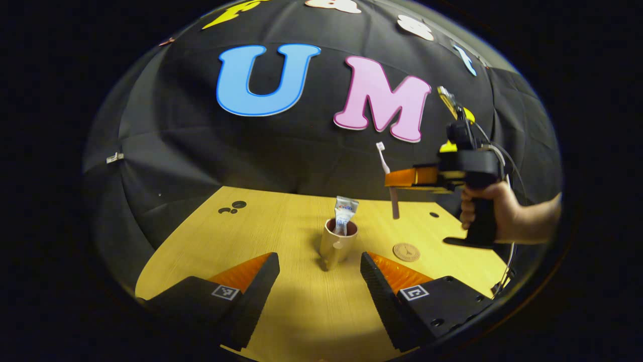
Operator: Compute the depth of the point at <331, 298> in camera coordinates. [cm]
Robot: 24.2 centimetres
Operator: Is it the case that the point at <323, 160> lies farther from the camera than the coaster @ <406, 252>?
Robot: Yes
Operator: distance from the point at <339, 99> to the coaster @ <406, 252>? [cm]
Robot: 55.8 centimetres
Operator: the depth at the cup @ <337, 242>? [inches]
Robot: 11.5 inches
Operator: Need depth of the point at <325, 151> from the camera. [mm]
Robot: 536 millimetres
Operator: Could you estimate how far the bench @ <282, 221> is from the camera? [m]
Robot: 0.473 metres
